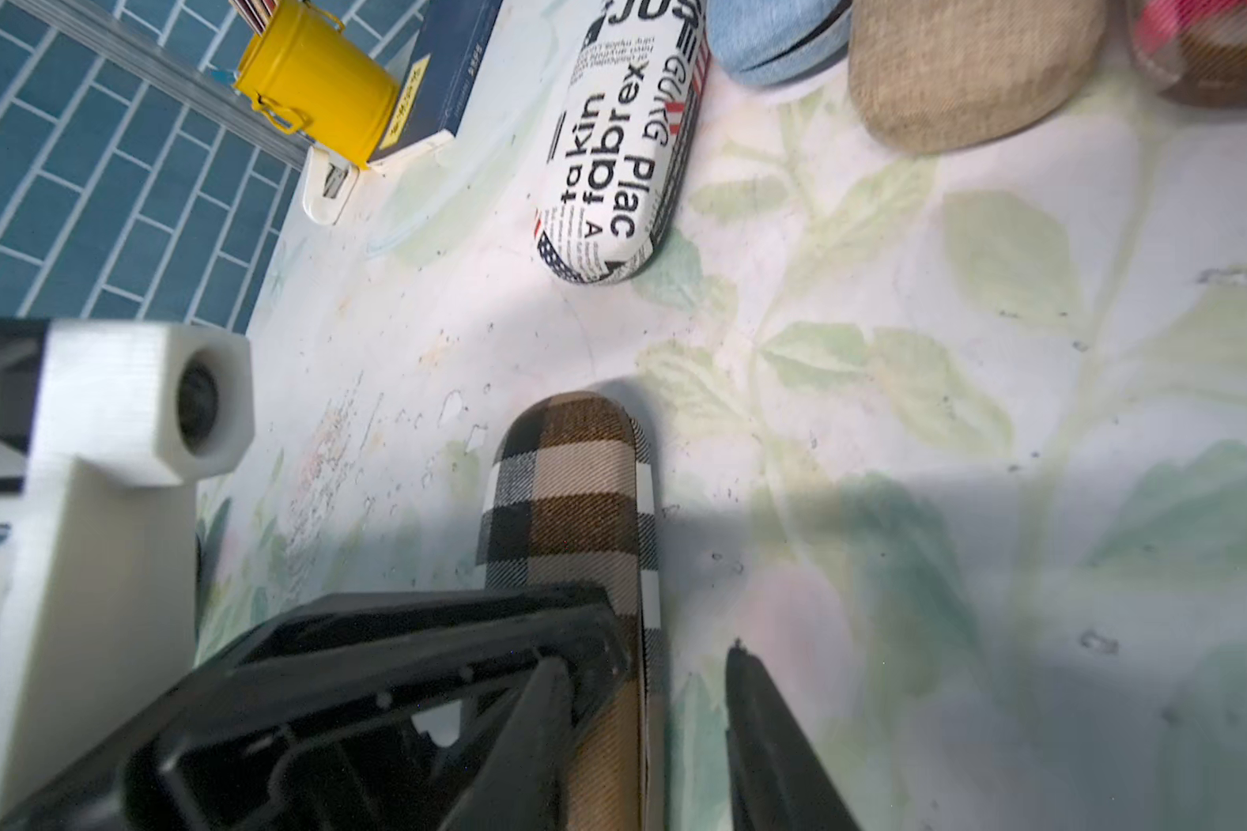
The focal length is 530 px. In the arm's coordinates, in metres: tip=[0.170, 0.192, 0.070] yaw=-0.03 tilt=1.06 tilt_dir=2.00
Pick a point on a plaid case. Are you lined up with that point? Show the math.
Plaid case: pixel (567, 523)
Where the gripper would land, going straight down: (797, 661)
Error right in the image ≈ -0.058 m
Error up in the image ≈ 0.035 m
Image right, in the arm's axes = (cos(yaw), sin(yaw)) = (cos(-0.03), sin(-0.03)) = (1.000, -0.030)
Image up, in the arm's axes = (-sin(yaw), cos(yaw)) = (0.030, 1.000)
Move = error right × image right + error up × image up = -0.058 × (1.000, -0.030) + 0.035 × (0.030, 1.000) = (-0.057, 0.037) m
Target = tip + move = (0.170, 0.192) + (-0.057, 0.037) = (0.113, 0.229) m
Distance to move = √((-0.057)² + 0.037²) = 0.068 m
Lined up (within 0.02 m)? 0.068 ≥ 0.02, so no
